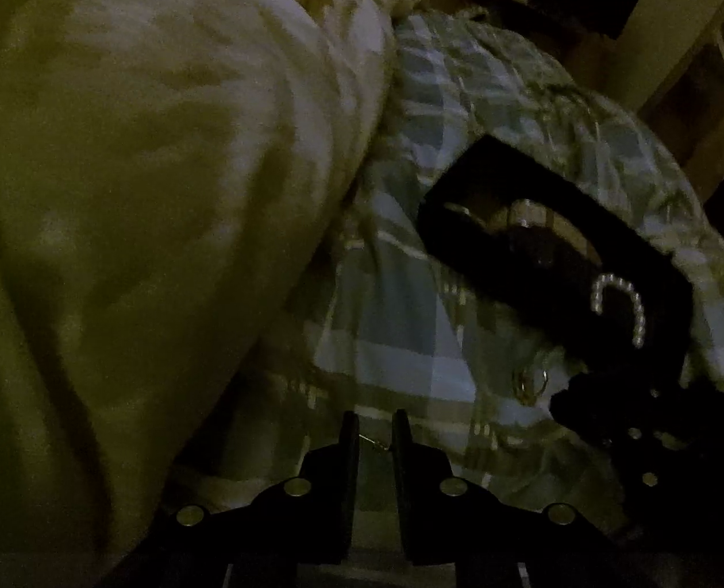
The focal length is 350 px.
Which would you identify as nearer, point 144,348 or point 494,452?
point 144,348

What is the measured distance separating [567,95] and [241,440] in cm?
50.2

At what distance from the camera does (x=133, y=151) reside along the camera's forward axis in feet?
0.211

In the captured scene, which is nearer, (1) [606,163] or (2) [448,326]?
(2) [448,326]

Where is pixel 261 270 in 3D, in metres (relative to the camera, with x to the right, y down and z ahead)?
(-0.036, -0.009, 0.122)

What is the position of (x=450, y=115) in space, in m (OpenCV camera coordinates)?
(0.083, -0.175, 0.302)

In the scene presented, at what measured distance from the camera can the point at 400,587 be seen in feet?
0.374

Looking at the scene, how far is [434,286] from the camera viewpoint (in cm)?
19.2

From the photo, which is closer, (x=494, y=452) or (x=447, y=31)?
(x=494, y=452)

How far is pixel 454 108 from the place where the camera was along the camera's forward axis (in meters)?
0.322

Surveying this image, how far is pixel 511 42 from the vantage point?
541 mm

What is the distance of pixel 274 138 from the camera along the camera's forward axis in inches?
4.38

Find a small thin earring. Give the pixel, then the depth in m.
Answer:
[375,442], 0.163 m

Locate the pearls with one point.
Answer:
(639, 315)

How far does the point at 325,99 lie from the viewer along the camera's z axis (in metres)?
0.154

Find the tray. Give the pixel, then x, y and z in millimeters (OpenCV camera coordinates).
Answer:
(659, 281), at (231, -16, 202)

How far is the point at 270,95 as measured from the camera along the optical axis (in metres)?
0.109

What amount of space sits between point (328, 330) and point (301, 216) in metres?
0.063

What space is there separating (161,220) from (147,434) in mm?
58
